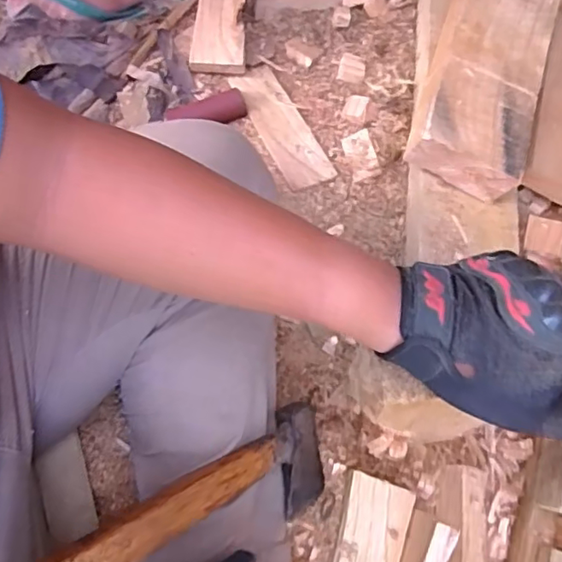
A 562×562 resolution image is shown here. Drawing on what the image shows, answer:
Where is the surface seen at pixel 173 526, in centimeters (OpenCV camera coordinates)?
(-8.9, 20.1, 46.3)

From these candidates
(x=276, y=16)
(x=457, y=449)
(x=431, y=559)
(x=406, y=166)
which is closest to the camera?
(x=431, y=559)

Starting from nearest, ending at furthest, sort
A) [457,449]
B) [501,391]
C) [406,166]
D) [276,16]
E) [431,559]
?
[501,391]
[431,559]
[457,449]
[406,166]
[276,16]

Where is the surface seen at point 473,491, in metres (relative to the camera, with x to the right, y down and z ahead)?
(0.191, 0.211, 0.588)

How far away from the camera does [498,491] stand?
61.5cm

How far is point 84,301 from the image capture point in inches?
19.50

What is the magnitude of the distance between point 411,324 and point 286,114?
495mm

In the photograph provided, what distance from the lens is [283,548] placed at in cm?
56.3

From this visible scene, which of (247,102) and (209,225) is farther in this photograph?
(247,102)

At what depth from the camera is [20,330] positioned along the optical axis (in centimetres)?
48.0

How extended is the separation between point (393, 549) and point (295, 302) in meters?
0.356

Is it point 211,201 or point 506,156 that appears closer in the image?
point 211,201

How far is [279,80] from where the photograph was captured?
2.559 feet

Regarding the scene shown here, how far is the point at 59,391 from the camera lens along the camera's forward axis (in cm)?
52.2

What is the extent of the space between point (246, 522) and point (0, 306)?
309 millimetres

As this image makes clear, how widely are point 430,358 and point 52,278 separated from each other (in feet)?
1.079

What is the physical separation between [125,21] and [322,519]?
27.17 inches

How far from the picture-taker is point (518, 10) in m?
0.703

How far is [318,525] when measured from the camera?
1.917ft

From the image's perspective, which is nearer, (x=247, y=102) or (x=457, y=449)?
(x=457, y=449)

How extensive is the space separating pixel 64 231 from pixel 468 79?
504 millimetres

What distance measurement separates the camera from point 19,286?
18.78 inches

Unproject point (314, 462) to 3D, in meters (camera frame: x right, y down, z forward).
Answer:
(0.034, 0.188, 0.595)
